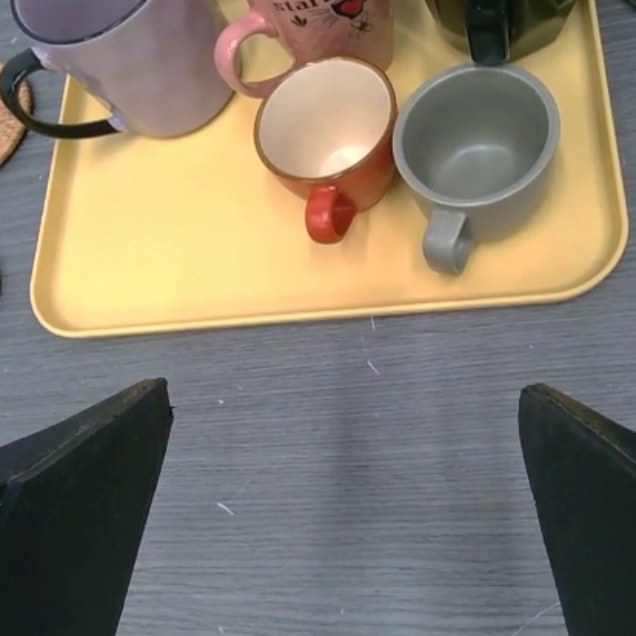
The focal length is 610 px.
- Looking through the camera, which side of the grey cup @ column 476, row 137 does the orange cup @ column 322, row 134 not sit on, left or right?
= right
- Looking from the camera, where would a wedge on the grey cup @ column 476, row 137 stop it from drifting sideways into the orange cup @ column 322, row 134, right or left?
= left
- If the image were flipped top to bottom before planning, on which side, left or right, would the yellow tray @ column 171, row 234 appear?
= left
